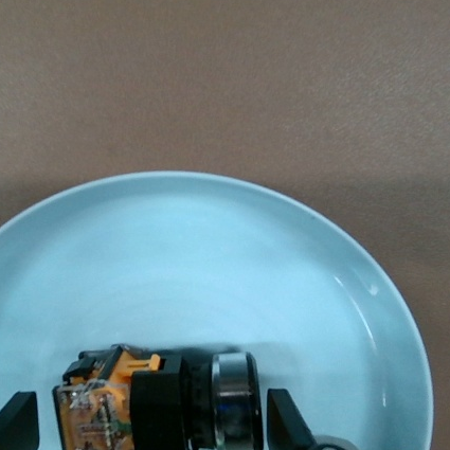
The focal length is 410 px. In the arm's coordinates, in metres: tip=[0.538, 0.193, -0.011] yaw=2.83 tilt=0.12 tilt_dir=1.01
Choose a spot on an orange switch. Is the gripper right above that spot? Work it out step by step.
Orange switch: at (156, 411)
Spot straight below the gripper: (154, 400)
Gap right in the image ≈ 0.004 m
Gap up in the image ≈ 0.015 m (as if seen from straight overhead; perspective puts the point's pixel below the landing spot)
Image right, in the arm's axes = (cos(yaw), sin(yaw)) = (cos(2.83), sin(2.83)) = (-0.952, 0.307)
Image up, in the arm's axes = (-sin(yaw), cos(yaw)) = (-0.307, -0.952)
Move = gap right × image right + gap up × image up = 0.004 × (-0.952, 0.307) + 0.015 × (-0.307, -0.952) = (-0.008, -0.013) m
New position = tip + move = (0.538, 0.193) + (-0.008, -0.013) = (0.530, 0.180) m
Length of the move = √((-0.008)² + (-0.013)²) = 0.015 m
Lined up (within 0.02 m)? 0.015 < 0.02, so yes
